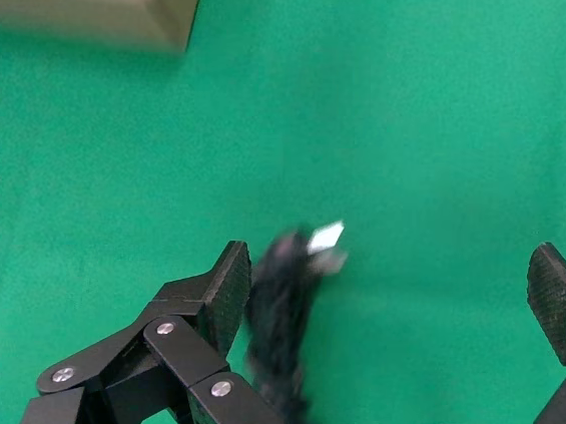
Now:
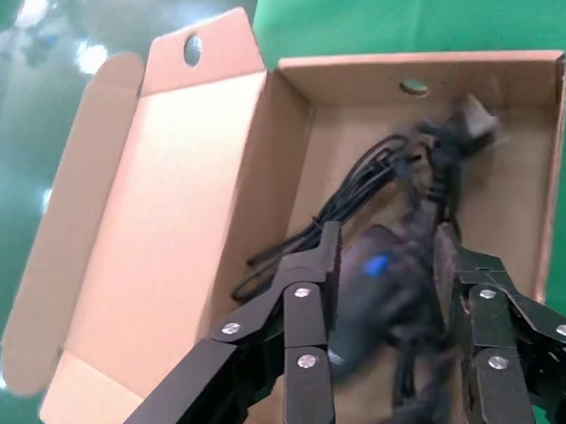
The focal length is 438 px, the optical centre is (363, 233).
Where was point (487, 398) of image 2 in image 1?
on the gripper
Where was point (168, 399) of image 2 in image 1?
on the gripper
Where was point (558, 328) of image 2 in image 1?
on the gripper
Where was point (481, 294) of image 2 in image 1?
on the gripper
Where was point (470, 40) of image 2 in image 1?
out of view
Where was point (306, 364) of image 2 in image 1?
on the gripper
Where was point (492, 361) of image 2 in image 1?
on the gripper
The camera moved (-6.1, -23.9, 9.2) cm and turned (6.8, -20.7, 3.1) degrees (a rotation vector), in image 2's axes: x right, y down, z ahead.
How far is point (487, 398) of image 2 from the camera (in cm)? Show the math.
Match in image 1: it moves with the camera, so can't triangulate
Estimated depth ≈ 8.7 cm
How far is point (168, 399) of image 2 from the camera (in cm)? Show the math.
Match in image 1: it moves with the camera, so can't triangulate
Estimated depth ≈ 8.7 cm
